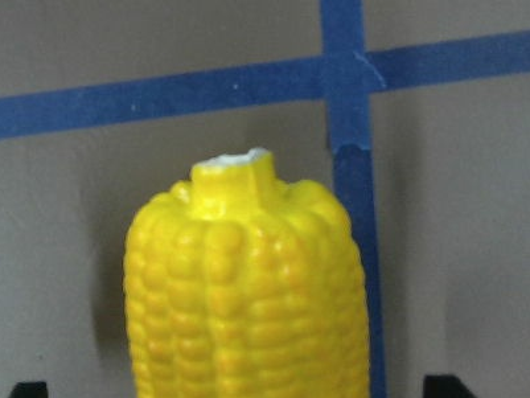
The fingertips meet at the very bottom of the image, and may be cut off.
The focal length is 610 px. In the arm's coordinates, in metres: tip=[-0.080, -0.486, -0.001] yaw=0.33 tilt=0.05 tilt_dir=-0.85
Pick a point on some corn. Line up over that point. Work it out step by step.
Corn: at (246, 295)
Going straight down, the gripper lands at: (231, 385)
Offset right in the picture ≈ 0.000 m
Offset up in the picture ≈ 0.042 m
Picture right, in the arm's axes = (cos(yaw), sin(yaw)) = (cos(0.33), sin(0.33)) = (0.946, 0.324)
Picture up, in the arm's axes = (-sin(yaw), cos(yaw)) = (-0.324, 0.946)
Move = offset right × picture right + offset up × picture up = 0.000 × (0.946, 0.324) + 0.042 × (-0.324, 0.946) = (-0.014, 0.040) m
Target = tip + move = (-0.080, -0.486) + (-0.014, 0.040) = (-0.094, -0.446) m
Distance to move = √((-0.014)² + 0.040²) = 0.042 m
Lined up before the move (within 0.02 m)? 0.042 ≥ 0.02, so no
